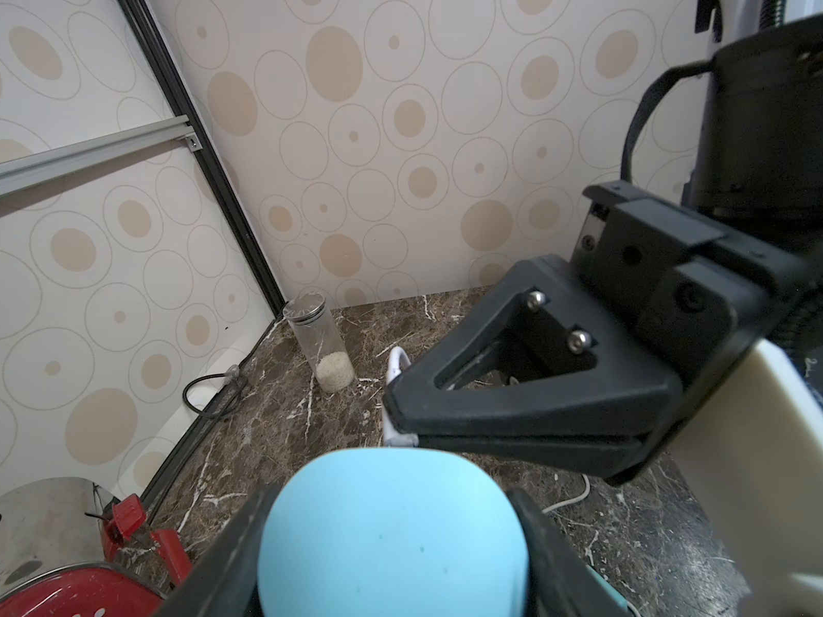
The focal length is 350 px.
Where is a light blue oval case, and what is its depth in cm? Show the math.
Pixel: (393, 532)
Opposite edges: (263, 532), (522, 532)
Apparent size = 522 - 263 = 259 px
Actual size ≈ 5.4 cm
Distance from the camera = focal length × actual size / apparent size = 350 × 5.4 / 259 = 7.3 cm
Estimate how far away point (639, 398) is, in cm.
9.6
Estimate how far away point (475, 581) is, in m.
0.063
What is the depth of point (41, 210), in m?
0.472
